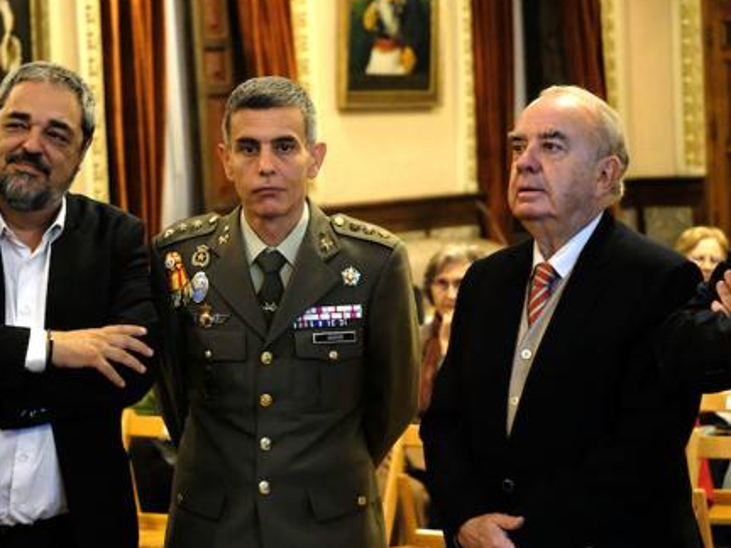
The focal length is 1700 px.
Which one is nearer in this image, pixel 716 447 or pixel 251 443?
pixel 251 443

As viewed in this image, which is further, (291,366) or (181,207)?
(181,207)

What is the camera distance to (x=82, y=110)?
3915 mm

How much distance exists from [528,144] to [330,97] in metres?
7.59

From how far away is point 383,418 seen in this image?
416 cm

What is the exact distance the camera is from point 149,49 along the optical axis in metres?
9.51

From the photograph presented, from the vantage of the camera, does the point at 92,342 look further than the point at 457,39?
No

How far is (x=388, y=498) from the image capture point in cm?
571

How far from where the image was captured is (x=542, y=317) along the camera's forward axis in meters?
3.84

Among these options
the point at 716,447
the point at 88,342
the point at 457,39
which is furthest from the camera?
the point at 457,39

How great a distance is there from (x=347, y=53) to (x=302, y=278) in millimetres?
7427

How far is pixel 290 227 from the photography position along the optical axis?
411 centimetres

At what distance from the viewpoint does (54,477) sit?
378 cm

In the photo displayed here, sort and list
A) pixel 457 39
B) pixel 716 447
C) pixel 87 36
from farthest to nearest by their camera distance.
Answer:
pixel 457 39, pixel 87 36, pixel 716 447

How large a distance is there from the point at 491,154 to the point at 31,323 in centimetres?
948

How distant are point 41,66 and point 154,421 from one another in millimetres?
2193

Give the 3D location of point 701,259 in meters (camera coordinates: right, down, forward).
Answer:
(1.50, -0.06, 7.58)

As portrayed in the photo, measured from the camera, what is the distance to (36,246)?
12.7 ft

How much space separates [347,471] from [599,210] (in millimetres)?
858

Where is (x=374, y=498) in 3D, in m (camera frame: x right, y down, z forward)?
(0.02, 0.55, 4.17)

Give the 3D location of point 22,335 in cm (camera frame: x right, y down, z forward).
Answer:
(-74, 13, 366)

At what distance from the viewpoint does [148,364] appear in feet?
12.6

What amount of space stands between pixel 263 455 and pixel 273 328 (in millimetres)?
299
